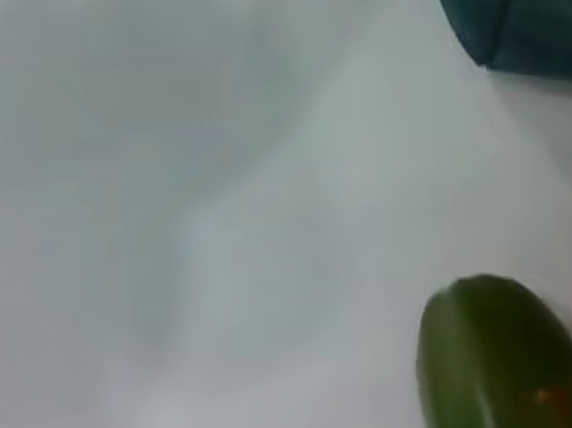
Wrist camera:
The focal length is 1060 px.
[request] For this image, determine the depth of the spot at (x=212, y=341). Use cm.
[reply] 32.3 cm.
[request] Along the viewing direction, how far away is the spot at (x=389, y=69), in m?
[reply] 0.336 m.
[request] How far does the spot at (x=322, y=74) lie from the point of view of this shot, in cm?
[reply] 34.4 cm.
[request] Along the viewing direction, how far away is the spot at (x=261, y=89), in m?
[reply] 0.351 m.
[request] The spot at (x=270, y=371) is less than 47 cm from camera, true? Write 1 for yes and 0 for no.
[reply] 1
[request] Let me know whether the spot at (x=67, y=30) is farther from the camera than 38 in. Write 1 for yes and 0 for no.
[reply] 0
